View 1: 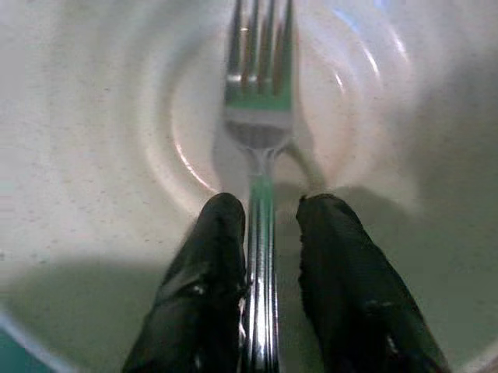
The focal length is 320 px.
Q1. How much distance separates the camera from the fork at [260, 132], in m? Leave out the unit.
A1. 0.121

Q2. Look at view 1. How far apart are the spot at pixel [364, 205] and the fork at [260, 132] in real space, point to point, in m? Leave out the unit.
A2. 0.049

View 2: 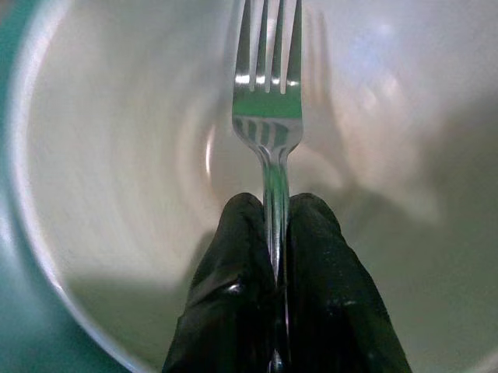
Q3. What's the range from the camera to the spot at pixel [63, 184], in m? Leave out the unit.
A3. 0.093

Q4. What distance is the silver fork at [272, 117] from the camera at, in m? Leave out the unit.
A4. 0.124

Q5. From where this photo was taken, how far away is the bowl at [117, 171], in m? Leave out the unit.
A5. 0.110

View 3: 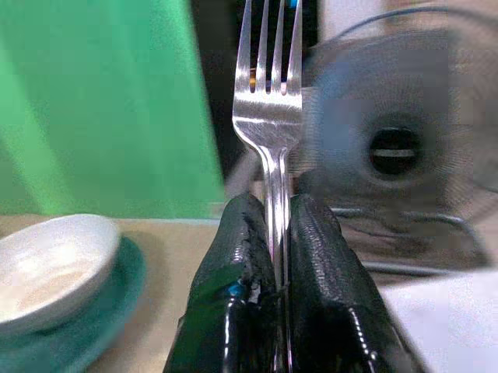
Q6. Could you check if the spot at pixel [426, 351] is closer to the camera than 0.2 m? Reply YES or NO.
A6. NO

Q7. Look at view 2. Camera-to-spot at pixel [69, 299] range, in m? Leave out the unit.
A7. 0.082

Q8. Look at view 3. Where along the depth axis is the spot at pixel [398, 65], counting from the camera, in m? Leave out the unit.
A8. 0.561

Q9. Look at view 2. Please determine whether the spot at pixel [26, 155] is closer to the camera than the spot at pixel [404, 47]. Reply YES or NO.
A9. YES

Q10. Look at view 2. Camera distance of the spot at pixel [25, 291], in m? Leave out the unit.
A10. 0.130

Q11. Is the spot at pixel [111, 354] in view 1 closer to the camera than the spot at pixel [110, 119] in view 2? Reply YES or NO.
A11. YES

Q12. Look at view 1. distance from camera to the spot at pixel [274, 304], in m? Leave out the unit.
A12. 0.079

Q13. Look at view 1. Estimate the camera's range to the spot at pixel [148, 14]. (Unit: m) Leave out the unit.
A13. 0.114

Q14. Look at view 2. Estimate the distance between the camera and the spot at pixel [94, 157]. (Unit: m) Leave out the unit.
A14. 0.103

